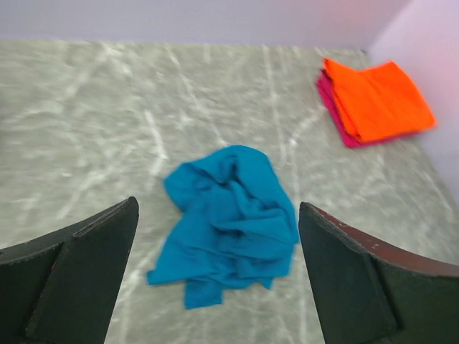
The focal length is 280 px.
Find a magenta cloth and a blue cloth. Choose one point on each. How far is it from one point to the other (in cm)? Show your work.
Magenta cloth: pixel (324, 85), depth ~ 64.7 cm
Blue cloth: pixel (234, 236), depth ~ 36.4 cm
Difference in the image plane ~ 35.7 cm
Depth difference = 64.7 - 36.4 = 28.3 cm
Total distance = sqrt(difference in the image plane**2 + depth difference**2) = sqrt(35.7**2 + 28.3**2) = 45.6 cm
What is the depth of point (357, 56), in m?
0.786
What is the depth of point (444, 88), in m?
0.662
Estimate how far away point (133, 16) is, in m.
0.519
